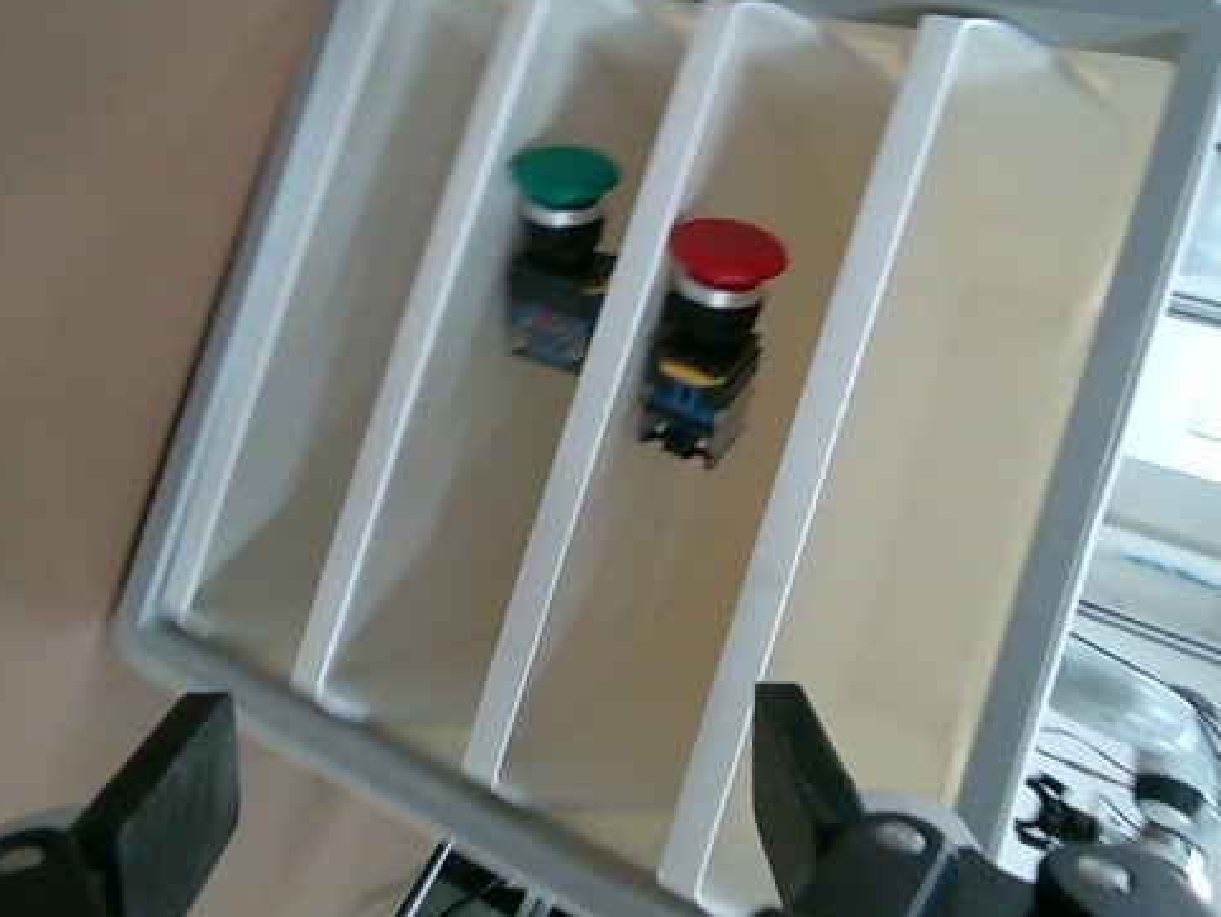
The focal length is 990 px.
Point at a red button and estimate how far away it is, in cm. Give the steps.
Pixel: (725, 274)
Edges: (672, 255), (786, 255)
Span in the image = 786 - 672 = 114 px
Actual span: about 3.6 cm
Distance from the camera = focal length * actual span / span in the image = 990 * 3.6 / 114 = 31.3 cm
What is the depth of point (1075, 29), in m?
0.262
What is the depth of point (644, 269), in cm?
29.7
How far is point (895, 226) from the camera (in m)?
0.260
